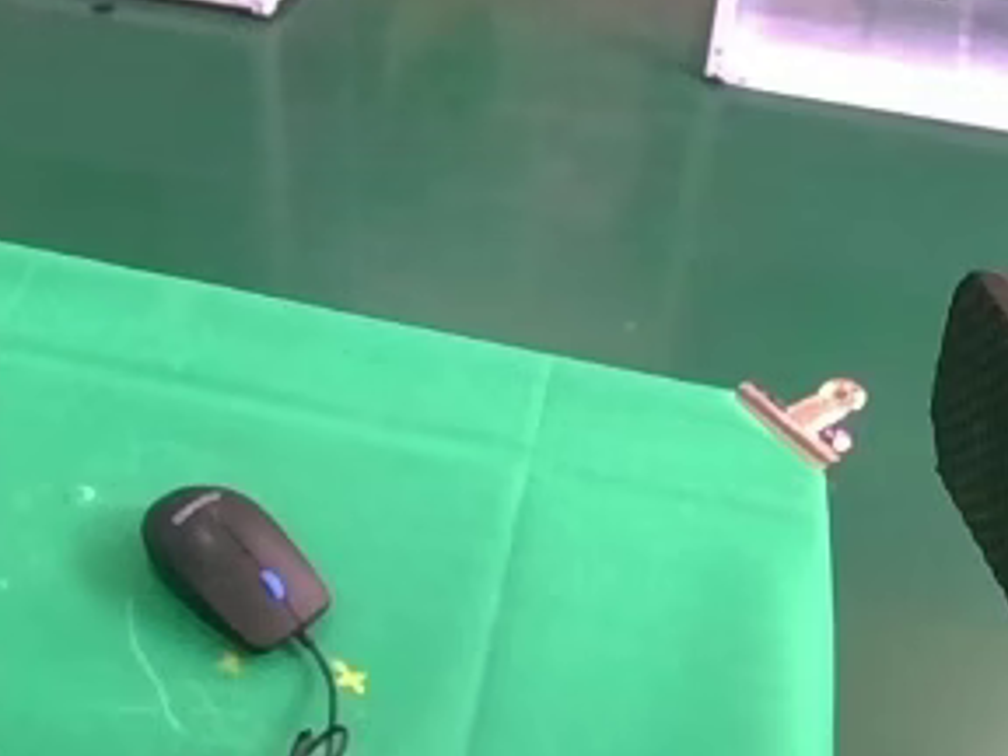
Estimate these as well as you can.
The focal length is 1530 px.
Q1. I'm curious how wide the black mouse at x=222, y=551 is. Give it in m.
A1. 0.053

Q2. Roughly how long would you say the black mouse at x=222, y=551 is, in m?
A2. 0.092

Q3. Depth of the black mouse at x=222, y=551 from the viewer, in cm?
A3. 71.2

